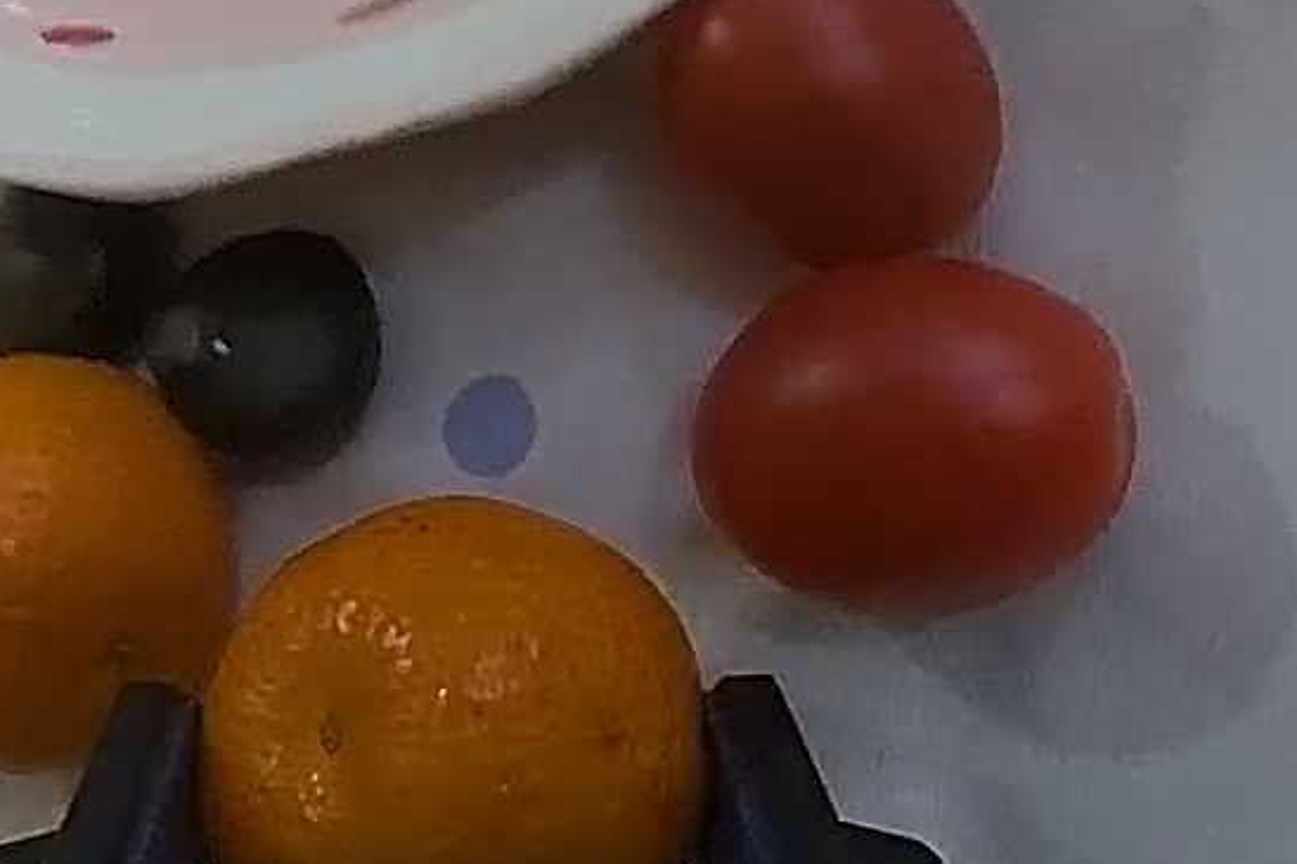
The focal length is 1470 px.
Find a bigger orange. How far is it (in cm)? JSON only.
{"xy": [460, 704], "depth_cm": 10.3}
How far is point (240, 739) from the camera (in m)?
0.110
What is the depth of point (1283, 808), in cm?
10.3
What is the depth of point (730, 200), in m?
0.126
